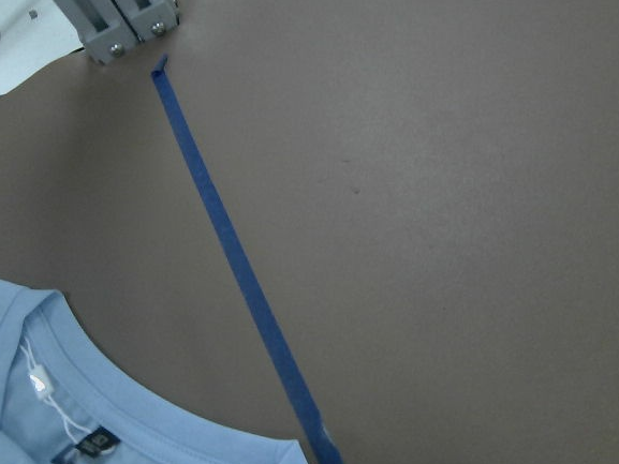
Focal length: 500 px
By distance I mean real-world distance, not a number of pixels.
Find the distance between pixel column 44, row 448 and pixel column 427, row 54.
0.300m
Find the distance between pixel column 527, row 55 and pixel column 487, row 259.
0.130m
Find the distance between pixel column 151, row 238 and pixel column 98, row 362.
0.073m
Along the optical axis, what's the offset from pixel column 44, row 448 to pixel column 427, row 54?
0.057m
From this vantage point, how far off is pixel column 259, row 5?
0.352m
